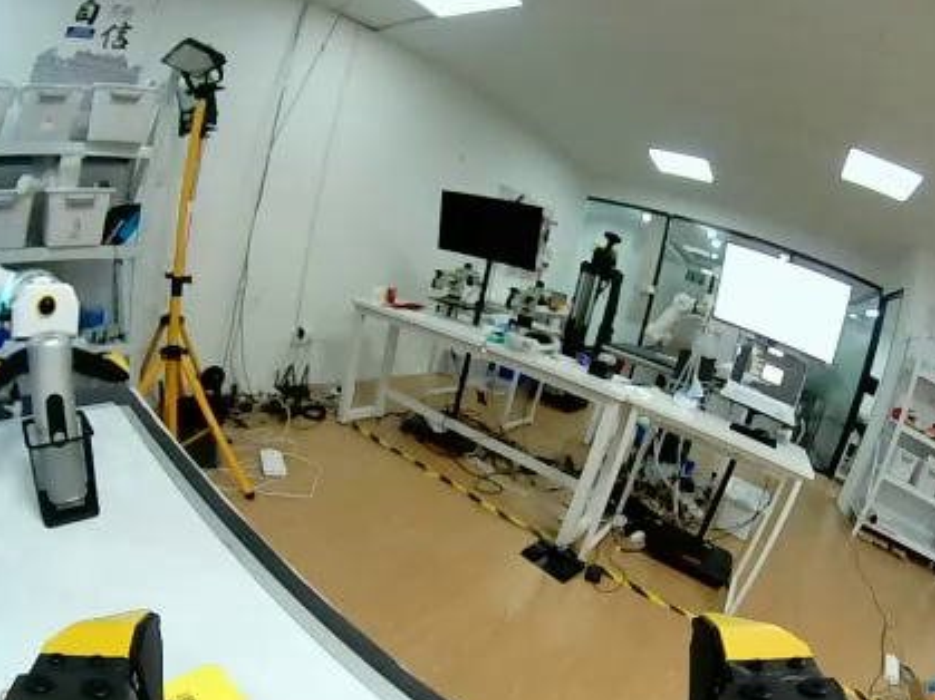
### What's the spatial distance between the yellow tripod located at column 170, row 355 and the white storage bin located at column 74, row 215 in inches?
About 29.0 inches.

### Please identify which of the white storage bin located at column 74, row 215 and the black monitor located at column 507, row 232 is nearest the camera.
The white storage bin.

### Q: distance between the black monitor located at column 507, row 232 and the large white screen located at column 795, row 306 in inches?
About 58.9 inches.

